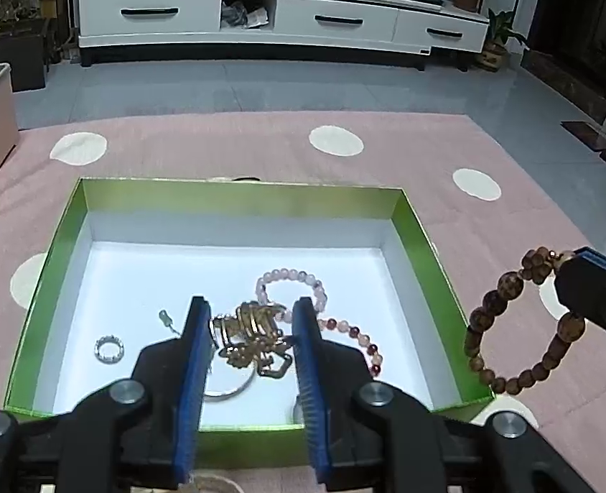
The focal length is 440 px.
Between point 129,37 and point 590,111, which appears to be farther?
point 590,111

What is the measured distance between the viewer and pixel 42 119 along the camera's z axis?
1.289 meters

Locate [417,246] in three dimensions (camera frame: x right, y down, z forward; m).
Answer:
(0.093, 0.001, 0.350)

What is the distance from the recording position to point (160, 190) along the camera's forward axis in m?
0.338

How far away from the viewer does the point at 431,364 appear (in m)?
0.319

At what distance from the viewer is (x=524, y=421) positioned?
74 mm

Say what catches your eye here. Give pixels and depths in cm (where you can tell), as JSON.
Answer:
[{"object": "TV cabinet", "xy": [277, 17], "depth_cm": 171.6}, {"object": "pink bead bracelet", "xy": [293, 281]}, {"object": "red bead strand", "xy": [356, 333]}, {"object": "silver ring", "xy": [108, 348]}, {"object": "green box", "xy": [429, 237]}]

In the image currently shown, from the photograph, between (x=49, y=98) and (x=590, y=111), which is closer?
(x=49, y=98)

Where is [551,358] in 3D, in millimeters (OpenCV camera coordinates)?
(100, 47, 153)

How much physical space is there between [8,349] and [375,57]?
2.123 m

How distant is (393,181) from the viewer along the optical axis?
521mm

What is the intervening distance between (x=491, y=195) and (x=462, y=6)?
82.95 inches

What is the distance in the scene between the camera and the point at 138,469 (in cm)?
6.8

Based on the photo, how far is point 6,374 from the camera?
0.259m

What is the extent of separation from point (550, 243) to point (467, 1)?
217.4cm

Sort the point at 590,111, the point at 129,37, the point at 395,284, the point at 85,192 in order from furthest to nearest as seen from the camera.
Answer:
the point at 590,111 → the point at 129,37 → the point at 395,284 → the point at 85,192

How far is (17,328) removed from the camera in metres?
0.289

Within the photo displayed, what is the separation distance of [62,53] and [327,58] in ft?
4.065
